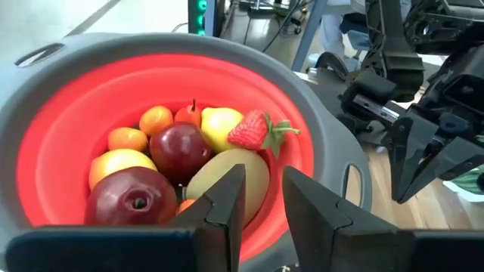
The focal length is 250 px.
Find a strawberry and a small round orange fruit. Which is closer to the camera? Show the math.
Strawberry: at (254, 135), depth ≈ 18.0 cm
Small round orange fruit: at (156, 118), depth ≈ 20.2 cm
Compare the depths: 18.0 < 20.2
Closer to the camera: strawberry
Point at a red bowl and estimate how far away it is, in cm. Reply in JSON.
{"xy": [101, 103], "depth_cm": 18.2}
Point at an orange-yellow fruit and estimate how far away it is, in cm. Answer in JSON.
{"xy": [116, 159], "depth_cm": 16.3}
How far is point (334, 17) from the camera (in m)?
1.583
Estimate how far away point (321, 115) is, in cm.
16.9
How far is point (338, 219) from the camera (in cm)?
6.1
